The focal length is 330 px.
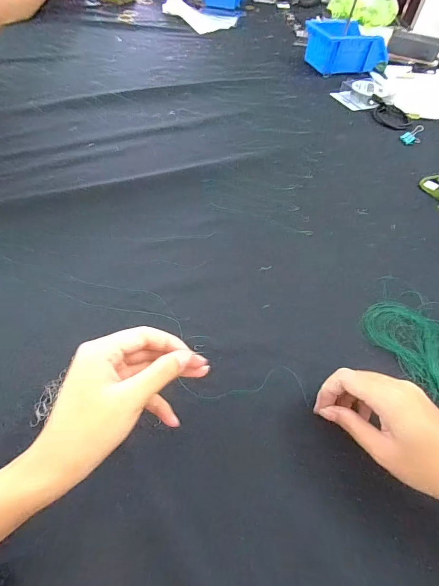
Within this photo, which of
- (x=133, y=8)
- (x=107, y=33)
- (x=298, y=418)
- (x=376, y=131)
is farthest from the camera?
(x=133, y=8)

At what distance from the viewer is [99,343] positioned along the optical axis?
0.722ft

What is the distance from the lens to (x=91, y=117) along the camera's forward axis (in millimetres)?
602

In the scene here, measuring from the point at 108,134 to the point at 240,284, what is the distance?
15.15 inches

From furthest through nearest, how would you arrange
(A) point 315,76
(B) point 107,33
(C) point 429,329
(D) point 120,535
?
(B) point 107,33 > (A) point 315,76 > (C) point 429,329 > (D) point 120,535

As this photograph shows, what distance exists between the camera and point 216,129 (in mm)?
584

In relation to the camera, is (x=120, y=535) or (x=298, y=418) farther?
(x=298, y=418)

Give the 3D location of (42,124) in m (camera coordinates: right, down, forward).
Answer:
(-0.312, -0.298, 0.578)

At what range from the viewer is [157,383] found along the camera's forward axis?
0.221 m

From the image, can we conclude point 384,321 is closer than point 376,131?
Yes

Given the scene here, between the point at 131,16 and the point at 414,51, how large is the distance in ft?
2.540

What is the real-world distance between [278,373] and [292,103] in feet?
1.914

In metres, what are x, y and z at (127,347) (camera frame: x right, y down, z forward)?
(-0.065, 0.039, 0.230)

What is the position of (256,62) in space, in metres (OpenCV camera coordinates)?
(0.090, -0.565, 0.804)

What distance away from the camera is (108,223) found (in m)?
0.423

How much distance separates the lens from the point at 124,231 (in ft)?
1.380

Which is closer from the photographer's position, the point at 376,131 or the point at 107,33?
the point at 376,131

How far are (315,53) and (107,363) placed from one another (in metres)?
0.874

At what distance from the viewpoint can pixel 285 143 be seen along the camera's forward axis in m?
0.577

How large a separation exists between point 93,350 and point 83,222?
0.848 ft

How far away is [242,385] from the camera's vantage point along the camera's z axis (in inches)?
12.64

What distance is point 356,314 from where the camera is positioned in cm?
37.5

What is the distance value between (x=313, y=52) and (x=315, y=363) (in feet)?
2.571
